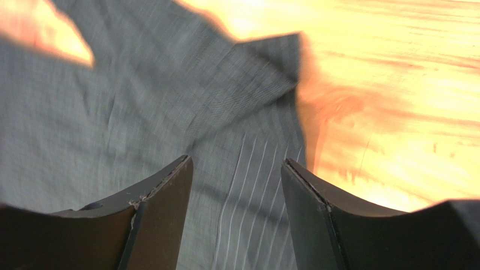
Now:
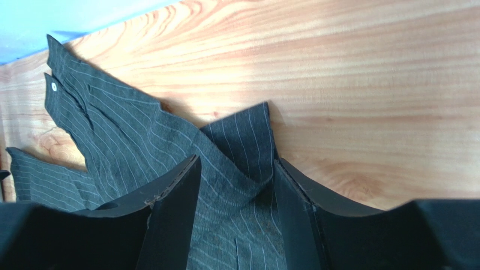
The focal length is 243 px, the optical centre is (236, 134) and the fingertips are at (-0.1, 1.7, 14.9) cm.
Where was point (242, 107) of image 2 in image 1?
[277, 31]
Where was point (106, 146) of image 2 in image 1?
[123, 44]
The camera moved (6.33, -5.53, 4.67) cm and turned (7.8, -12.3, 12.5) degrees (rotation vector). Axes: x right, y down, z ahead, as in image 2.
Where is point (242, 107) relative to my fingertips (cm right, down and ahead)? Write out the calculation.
Match in image 1: (277, 31)
Lens distortion: small
With the camera's turn undone = (277, 31) rotated by (-7.8, 12.3, -12.5) degrees = (309, 52)
Parallax in x = 309 - 242 = 67 px
Pixels from centre = 309 - 236 = 73 px
Depth = (focal length · move right - pixels from centre · move ahead) / parallax = (243 · 6.33 - 73 · 4.67) / 67 = (1538.19 - 340.91) / 67 = 1197.28 / 67 = 17.9 cm
Right of the camera = (x - centre x) · depth / focal length = (242 - 236) · 17.9 / 243 = 0.4 cm
Down from the camera = (y - centre y) · depth / focal length = (107 - 134) · 17.9 / 243 = -2.0 cm
From the fingertips = (right, down, depth) - fingertips = (0.4, -2.0, 17.9) - (-0.1, 1.7, 14.9) = (0.5, -3.7, 3.0) cm
Would closing now pinch that exact spot? no
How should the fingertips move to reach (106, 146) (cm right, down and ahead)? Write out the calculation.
Match in image 1: (123, 44)
Lens distortion: small
With the camera's turn undone = (123, 44) rotated by (-7.8, 12.3, -12.5) degrees = (172, 103)
Parallax in x = 172 - 106 = 66 px
Pixels from centre = 172 - 236 = -64 px
Depth = (focal length · move right - pixels from centre · move ahead) / parallax = (243 · 6.33 - (-64) · 4.67) / 66 = (1538.19 - (-298.88)) / 66 = 1837.07 / 66 = 27.8 cm
Right of the camera ≈ -15.1 cm
Down from the camera ≈ 1.5 cm
From the fingertips = (right, down, depth) - fingertips = (-15.1, 1.5, 27.8) - (-0.1, 1.7, 14.9) = (-15.0, -0.2, 12.9) cm
Would closing now pinch that exact spot? no
